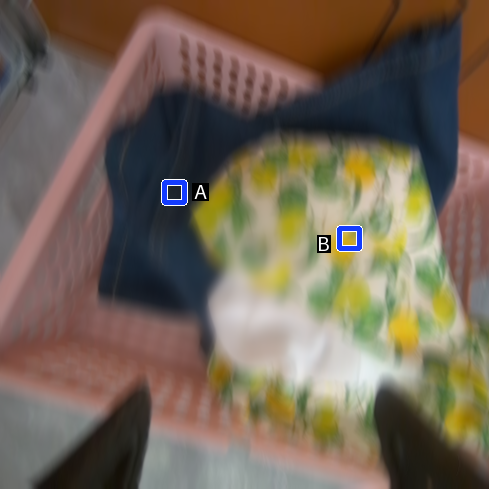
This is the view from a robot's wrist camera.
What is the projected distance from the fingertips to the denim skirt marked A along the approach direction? 13.0 cm
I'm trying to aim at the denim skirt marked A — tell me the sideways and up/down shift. 6.2 cm to the left, 2.9 cm up
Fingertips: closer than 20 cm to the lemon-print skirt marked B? yes
